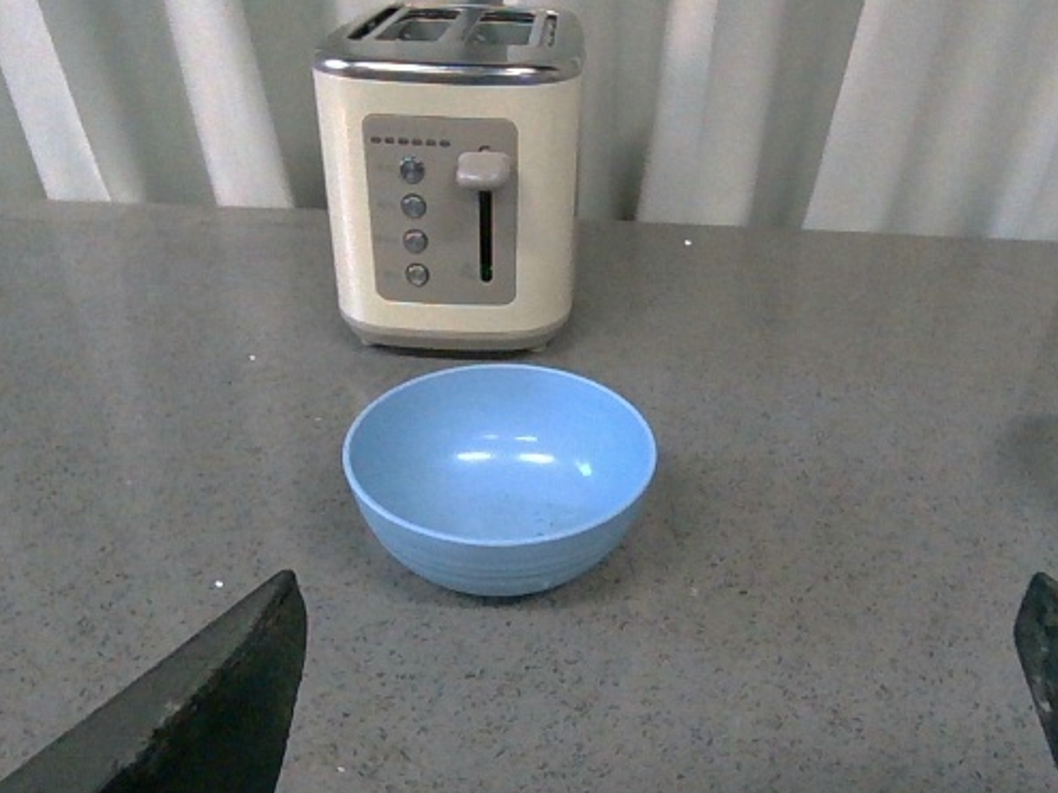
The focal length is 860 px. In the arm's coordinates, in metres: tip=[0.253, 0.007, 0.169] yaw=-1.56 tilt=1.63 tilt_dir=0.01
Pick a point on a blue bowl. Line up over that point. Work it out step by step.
Blue bowl: pixel (497, 479)
Going straight down, the gripper lands: below the picture
Gap right in the picture ≈ -0.040 m
Gap up in the picture ≈ 0.290 m
Picture right, in the arm's axes = (cos(yaw), sin(yaw)) = (cos(-1.56), sin(-1.56)) = (0.011, -1.000)
Picture up, in the arm's axes = (-sin(yaw), cos(yaw)) = (1.000, 0.011)
Move = gap right × picture right + gap up × picture up = -0.040 × (0.011, -1.000) + 0.290 × (1.000, 0.011) = (0.290, 0.043) m
Goal = tip + move = (0.253, 0.007) + (0.290, 0.043) = (0.543, 0.050) m
Length of the move = √(0.290² + 0.043²) = 0.293 m
Lined up before moving (within 0.02 m)? 0.293 ≥ 0.02, so no
